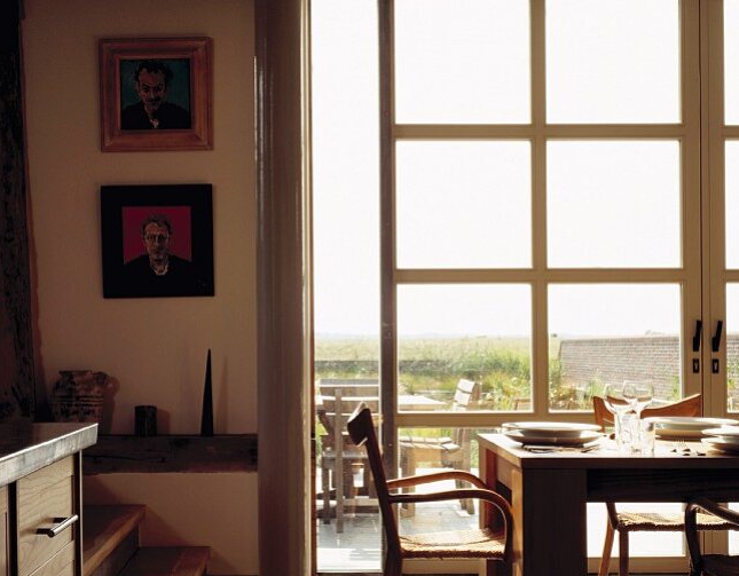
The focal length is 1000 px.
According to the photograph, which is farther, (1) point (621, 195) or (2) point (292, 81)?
(1) point (621, 195)

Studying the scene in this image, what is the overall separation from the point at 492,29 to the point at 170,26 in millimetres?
1562

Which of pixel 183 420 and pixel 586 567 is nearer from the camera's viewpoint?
pixel 586 567

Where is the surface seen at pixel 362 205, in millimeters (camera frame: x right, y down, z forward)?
(-33, -404, 4869)

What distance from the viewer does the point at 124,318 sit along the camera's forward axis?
4.52 metres

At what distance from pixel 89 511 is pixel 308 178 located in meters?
1.77

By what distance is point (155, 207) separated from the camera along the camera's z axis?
4490 millimetres

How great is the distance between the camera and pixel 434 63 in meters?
4.86

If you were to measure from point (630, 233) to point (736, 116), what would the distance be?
0.78 meters

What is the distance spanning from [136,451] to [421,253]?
5.29 feet

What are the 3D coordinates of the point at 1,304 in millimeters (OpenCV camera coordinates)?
(-1598, 68, 4367)

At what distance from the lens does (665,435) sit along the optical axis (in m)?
3.50

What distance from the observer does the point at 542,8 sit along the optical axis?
485 centimetres

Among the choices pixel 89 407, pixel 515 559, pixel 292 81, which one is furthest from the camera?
pixel 89 407

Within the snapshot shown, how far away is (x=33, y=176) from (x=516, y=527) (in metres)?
2.70

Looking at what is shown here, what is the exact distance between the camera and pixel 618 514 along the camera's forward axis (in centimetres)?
375

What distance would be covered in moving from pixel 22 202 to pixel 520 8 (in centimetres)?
253

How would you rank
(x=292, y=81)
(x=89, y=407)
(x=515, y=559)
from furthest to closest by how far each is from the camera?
(x=89, y=407)
(x=515, y=559)
(x=292, y=81)

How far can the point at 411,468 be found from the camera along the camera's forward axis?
4.86 meters

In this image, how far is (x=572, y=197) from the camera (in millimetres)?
4898

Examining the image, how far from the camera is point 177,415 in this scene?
14.9 ft

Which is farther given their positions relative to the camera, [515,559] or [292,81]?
[515,559]

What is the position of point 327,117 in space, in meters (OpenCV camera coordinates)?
(-0.21, -0.84, 4.86)
